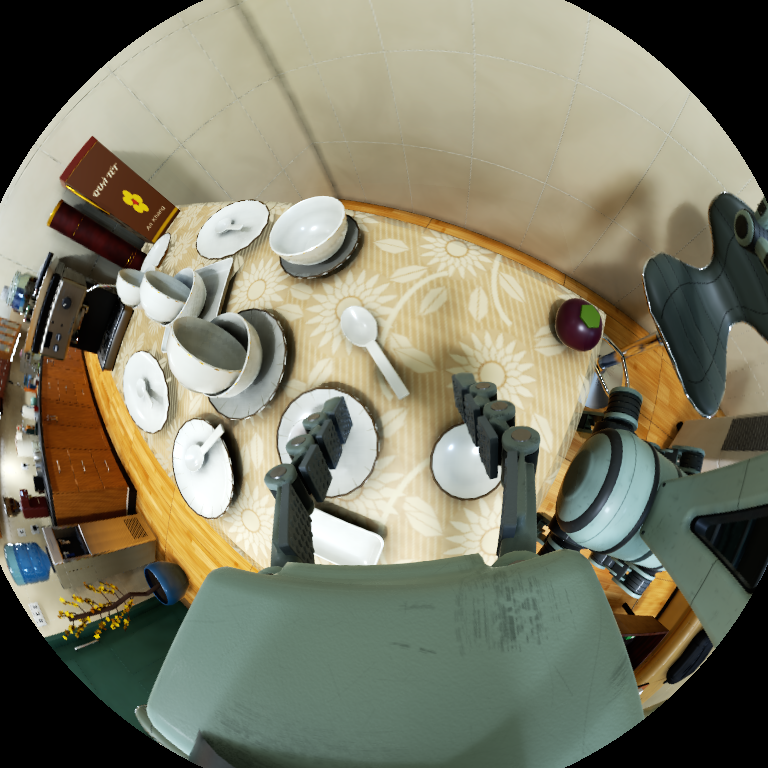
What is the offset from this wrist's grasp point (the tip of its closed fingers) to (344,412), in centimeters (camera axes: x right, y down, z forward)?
(-3.4, 0.1, 1.1)

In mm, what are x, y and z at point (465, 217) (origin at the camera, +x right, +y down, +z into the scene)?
(390, -798, 1003)

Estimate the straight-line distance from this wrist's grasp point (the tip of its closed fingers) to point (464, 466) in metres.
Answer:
0.136

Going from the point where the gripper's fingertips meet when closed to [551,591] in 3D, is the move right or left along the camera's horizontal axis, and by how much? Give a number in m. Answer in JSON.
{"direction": "right", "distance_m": 0.016}

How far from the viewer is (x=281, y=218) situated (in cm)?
27.5

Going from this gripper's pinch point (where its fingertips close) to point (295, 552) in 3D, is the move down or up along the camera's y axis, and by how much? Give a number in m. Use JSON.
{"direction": "down", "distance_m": 0.035}

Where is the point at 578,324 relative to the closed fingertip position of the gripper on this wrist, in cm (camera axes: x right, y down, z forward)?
(18.6, -7.7, 5.2)

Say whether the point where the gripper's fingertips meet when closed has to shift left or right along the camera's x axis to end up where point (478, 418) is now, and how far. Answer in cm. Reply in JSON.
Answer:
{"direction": "right", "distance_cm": 3.1}

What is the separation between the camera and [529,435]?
3.16 inches

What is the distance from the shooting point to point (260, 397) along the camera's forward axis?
11.38 inches

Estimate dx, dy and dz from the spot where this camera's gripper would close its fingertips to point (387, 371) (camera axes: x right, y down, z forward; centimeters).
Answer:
(-0.6, -2.9, 10.6)

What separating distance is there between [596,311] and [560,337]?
0.052 metres

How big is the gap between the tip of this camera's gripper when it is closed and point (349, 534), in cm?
18.9

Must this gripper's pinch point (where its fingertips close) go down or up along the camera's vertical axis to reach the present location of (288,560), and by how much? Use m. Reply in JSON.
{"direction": "down", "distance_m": 0.037}

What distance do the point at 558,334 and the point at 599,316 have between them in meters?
0.052

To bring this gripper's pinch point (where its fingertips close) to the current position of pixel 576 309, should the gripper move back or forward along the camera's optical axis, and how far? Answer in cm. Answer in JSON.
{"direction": "forward", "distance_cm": 5.4}

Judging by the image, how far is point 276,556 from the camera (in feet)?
0.206

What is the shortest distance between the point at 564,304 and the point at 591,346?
0.175ft

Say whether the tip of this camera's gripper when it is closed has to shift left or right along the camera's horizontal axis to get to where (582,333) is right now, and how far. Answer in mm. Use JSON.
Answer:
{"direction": "right", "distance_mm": 191}

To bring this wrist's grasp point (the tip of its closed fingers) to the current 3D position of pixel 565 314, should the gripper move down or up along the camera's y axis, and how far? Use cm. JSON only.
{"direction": "up", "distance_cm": 8.9}
